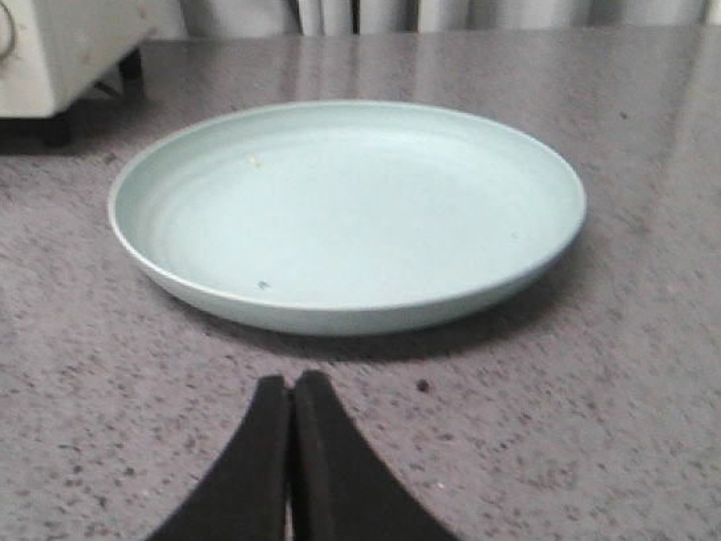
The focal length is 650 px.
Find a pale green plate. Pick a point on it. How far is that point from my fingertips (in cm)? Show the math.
Where the fingertips would meet: pixel (304, 422), depth ~ 11.7 cm
Pale green plate: pixel (310, 218), depth ~ 30.3 cm
Forward = object depth - fingertip depth = 30.3 - 11.7 = 18.6 cm
Right of the fingertips ~ 0.3 cm
Down from the fingertips ~ -4.4 cm
Distance = sqrt(forward**2 + right**2 + down**2) = sqrt(18.6**2 + 0.3**2 + (-4.4)**2) = 19.1 cm
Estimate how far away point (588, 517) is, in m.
0.168
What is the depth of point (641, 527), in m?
0.166
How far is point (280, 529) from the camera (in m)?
0.069
